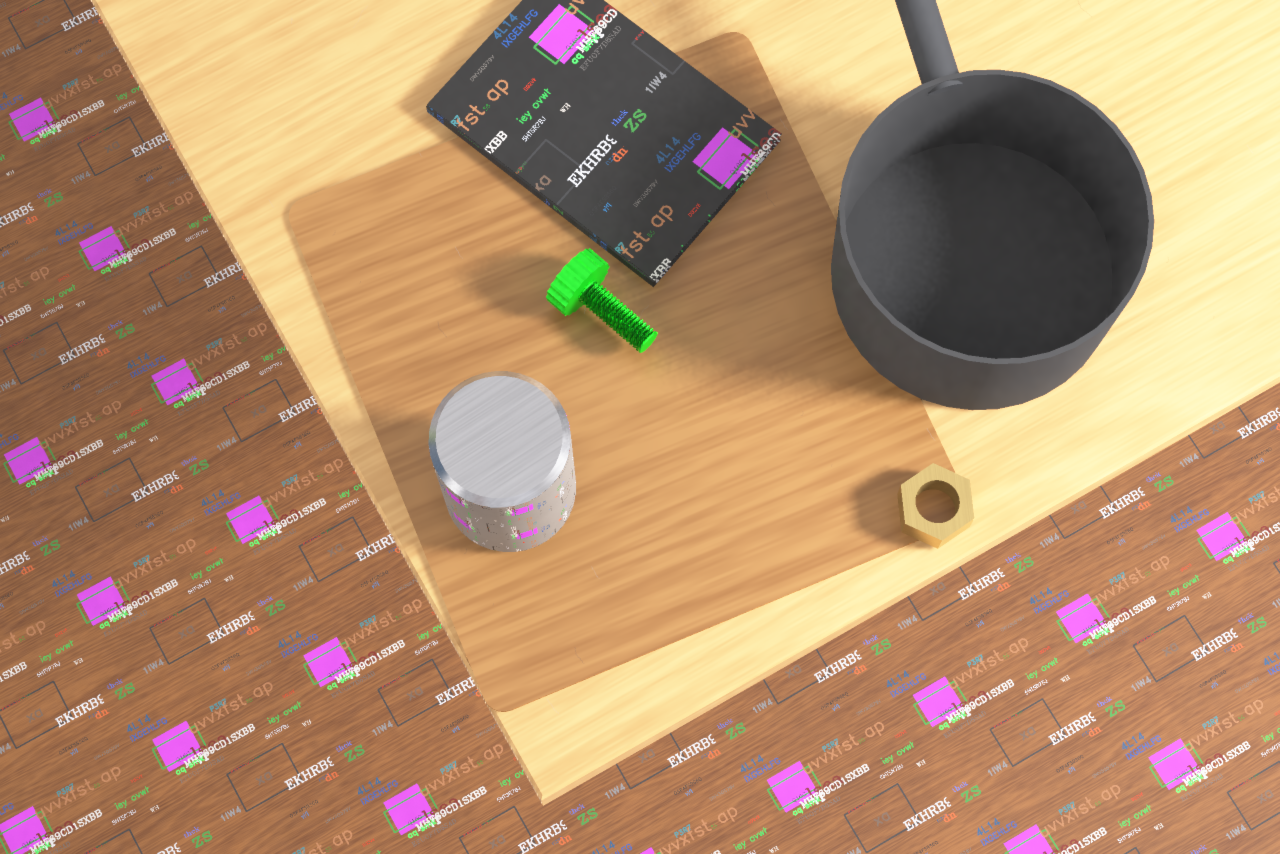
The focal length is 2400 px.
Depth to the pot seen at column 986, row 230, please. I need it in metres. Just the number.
1.39
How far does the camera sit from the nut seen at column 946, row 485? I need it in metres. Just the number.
1.34
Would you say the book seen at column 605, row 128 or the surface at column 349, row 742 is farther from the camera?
surface at column 349, row 742
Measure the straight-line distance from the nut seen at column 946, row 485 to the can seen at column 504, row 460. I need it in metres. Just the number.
0.26
